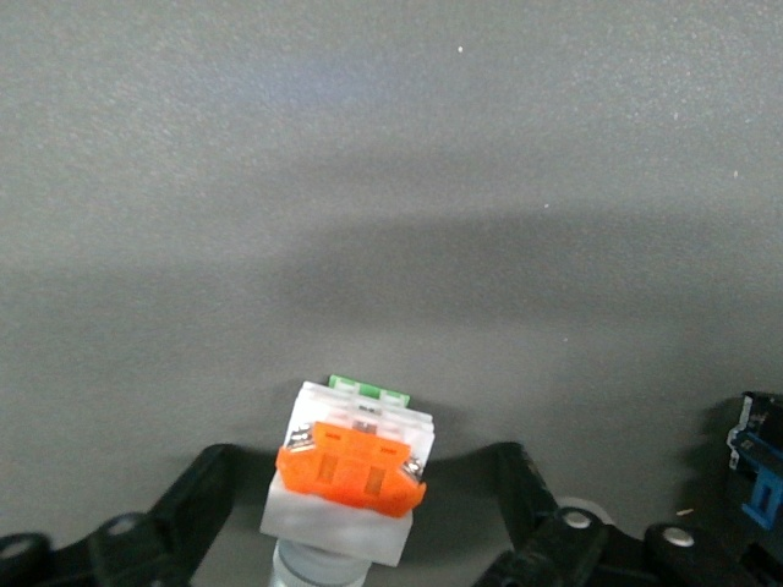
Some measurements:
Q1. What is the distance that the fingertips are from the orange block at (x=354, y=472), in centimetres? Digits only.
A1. 5.3

